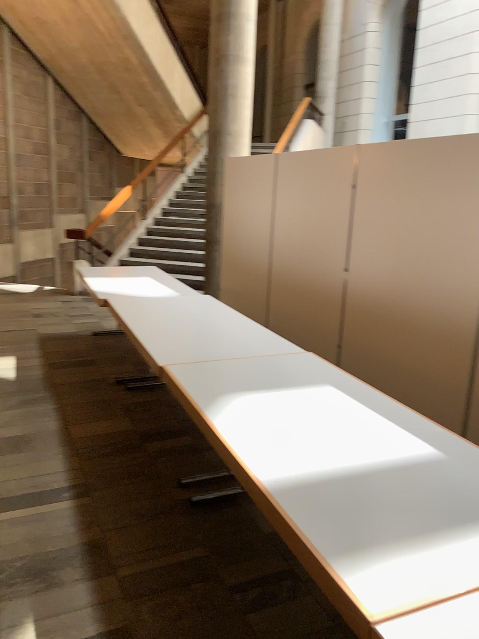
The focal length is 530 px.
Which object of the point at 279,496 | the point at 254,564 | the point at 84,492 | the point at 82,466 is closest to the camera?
the point at 279,496

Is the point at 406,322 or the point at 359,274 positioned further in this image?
the point at 359,274

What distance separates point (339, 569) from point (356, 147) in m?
3.20

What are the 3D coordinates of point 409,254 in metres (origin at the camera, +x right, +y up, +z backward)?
(1.08, 0.37, -3.36)

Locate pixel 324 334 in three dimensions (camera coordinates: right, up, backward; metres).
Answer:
(0.70, -0.18, -4.32)

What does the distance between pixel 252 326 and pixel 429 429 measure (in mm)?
1644

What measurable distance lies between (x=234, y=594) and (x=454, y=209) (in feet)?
7.50

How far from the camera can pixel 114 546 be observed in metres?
2.38

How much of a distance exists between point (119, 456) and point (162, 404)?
818 millimetres

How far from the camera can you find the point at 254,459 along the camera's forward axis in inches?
68.3

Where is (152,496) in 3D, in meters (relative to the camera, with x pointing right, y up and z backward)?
(-0.45, -0.96, -2.77)

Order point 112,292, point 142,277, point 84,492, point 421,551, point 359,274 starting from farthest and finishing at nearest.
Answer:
1. point 142,277
2. point 112,292
3. point 359,274
4. point 84,492
5. point 421,551

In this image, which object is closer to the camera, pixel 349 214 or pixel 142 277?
pixel 349 214

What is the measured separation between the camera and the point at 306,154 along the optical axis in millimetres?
4422

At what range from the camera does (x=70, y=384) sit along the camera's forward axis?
4.25 metres

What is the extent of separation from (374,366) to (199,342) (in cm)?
140

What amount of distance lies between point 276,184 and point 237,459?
3573 millimetres

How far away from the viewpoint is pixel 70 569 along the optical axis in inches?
87.8

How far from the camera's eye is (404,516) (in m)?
1.43

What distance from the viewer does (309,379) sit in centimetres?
249

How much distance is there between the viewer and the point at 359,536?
1.34 metres

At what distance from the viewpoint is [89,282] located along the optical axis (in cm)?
462

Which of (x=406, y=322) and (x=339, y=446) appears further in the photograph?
(x=406, y=322)
